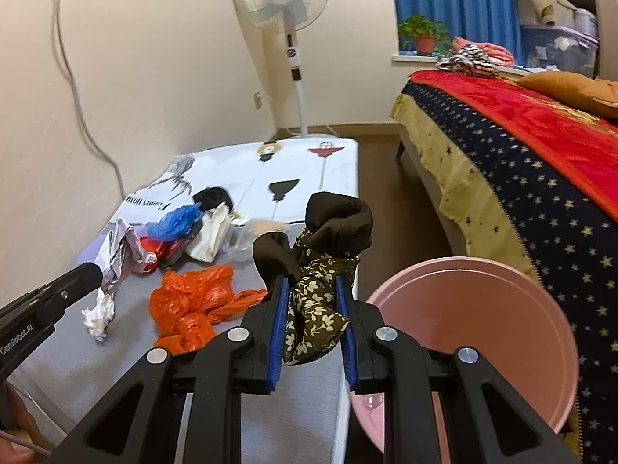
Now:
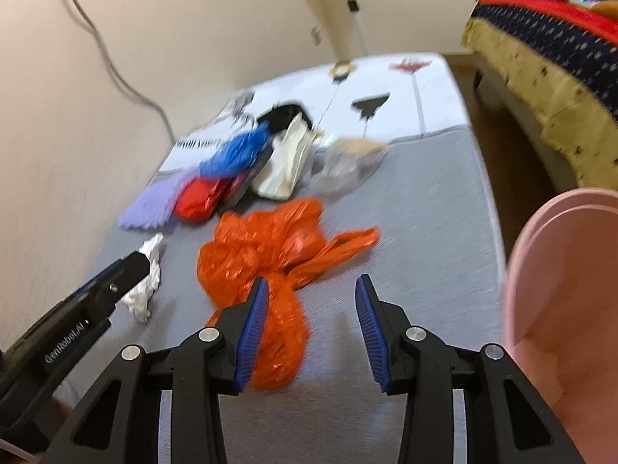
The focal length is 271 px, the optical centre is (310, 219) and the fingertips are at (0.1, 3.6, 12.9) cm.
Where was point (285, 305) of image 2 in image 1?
[205, 334]
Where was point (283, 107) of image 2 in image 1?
[212, 191]
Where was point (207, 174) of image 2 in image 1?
[153, 236]
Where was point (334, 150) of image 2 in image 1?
[246, 229]
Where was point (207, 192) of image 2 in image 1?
[153, 250]
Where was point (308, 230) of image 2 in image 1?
[222, 287]
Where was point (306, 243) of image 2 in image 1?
[221, 295]
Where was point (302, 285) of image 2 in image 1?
[217, 322]
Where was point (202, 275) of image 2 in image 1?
[153, 310]
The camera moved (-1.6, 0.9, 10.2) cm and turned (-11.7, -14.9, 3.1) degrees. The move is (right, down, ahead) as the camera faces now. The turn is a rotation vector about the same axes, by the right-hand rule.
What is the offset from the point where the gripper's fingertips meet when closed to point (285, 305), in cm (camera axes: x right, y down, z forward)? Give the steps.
Same point in image 1: (205, 334)
Lens distortion: too large to triangulate
Depth by eye ≈ 15.0 cm
Right of the camera ≈ -1.5 cm
Down from the camera ≈ 5.0 cm
From the fingertips = (right, down, depth) − fingertips = (-1.5, 5.0, 15.0) − (0.1, 3.6, 12.9) = (-1.6, 1.4, 2.1) cm
Would the fingertips close on that exact spot? no
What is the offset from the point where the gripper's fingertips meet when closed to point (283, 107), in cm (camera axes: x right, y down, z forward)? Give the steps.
Same point in image 1: (212, 191)
Lens distortion: too large to triangulate
Depth by eye ≈ 27.5 cm
Right of the camera ≈ -3.0 cm
Down from the camera ≈ -12.0 cm
From the fingertips = (right, down, depth) − fingertips = (-3.0, -12.0, 27.5) − (0.1, 3.6, 12.9) = (-3.1, -15.6, 14.6) cm
Would the fingertips close on that exact spot? no
